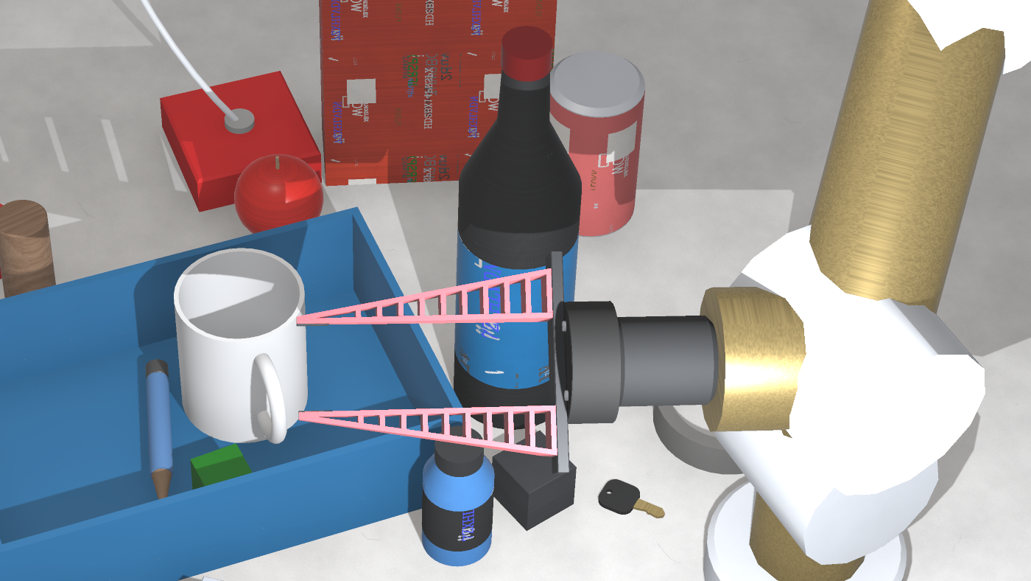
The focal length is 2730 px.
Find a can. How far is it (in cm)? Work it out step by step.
Pixel: (600, 133)
Endpoints: (597, 51), (597, 236)
Apparent size = 236 - 51 = 185 px
Actual size ≈ 13.2 cm
Distance = focal length · actual size / apparent size = 2730 · 13.2 / 185 = 194.8 cm
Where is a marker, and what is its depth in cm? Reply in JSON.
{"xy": [159, 426], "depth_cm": 175.6}
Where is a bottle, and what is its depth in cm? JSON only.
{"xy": [514, 233], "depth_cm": 165.8}
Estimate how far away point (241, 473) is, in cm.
171.0
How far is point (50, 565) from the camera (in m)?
1.635
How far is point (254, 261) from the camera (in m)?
1.760
